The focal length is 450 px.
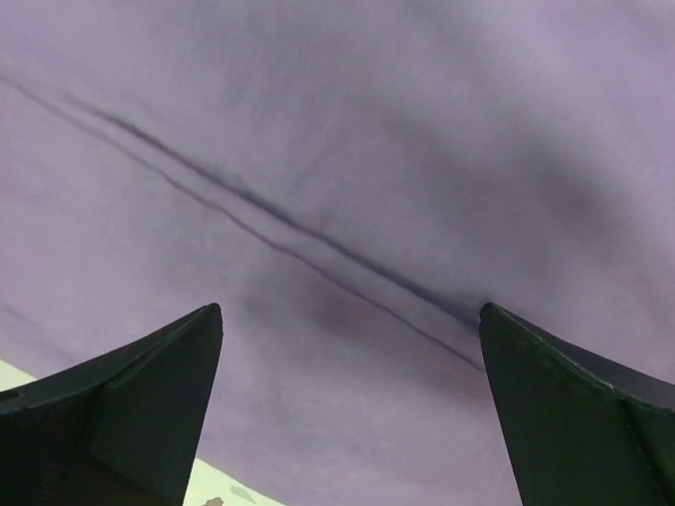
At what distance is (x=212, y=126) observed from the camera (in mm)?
145

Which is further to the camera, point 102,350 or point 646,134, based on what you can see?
point 102,350

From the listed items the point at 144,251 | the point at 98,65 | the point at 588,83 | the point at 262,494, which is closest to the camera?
the point at 588,83

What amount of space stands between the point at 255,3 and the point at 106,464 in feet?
0.39

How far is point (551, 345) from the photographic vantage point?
102mm

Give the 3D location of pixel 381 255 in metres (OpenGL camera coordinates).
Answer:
(0.015, -0.001, -0.153)

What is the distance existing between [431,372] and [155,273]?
0.11m

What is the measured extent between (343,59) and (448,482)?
0.18 meters

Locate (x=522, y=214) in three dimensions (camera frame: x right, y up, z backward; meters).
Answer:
(0.059, 0.012, -0.140)

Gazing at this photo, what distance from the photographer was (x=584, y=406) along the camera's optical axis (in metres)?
0.08

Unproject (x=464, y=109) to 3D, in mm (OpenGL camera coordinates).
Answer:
(37, 42, -130)

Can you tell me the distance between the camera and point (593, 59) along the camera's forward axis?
119mm

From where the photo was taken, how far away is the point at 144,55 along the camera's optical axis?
13.9 cm

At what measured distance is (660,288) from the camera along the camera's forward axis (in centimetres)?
14.2

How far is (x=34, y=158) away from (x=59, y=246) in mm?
34

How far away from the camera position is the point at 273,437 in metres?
0.20

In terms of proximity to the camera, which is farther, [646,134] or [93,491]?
[646,134]

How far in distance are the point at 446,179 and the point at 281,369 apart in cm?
10.0

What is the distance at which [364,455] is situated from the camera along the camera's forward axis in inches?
7.65

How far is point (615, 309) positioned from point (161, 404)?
0.14 m

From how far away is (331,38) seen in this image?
12.8 centimetres

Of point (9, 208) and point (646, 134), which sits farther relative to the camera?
point (9, 208)

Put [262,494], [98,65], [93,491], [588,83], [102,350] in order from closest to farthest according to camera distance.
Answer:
[93,491]
[588,83]
[98,65]
[102,350]
[262,494]
